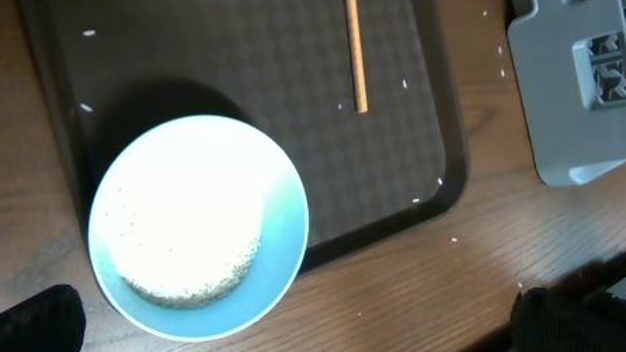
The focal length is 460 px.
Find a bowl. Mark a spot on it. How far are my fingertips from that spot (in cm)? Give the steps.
Where the fingertips would meet: pixel (298, 311), depth ≈ 9.5 cm
Bowl: pixel (204, 166), depth ≈ 27.5 cm
Ahead = object depth - fingertip depth = 27.5 - 9.5 = 18.0 cm
Right of the fingertips ≈ -5.8 cm
Down from the fingertips ≈ -2.4 cm
Distance = sqrt(ahead^2 + right^2 + down^2) = sqrt(18.0^2 + (-5.8)^2 + (-2.4)^2) = 19.1 cm
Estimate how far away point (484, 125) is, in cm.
42.8
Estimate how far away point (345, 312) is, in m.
0.340
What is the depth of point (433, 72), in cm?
39.2
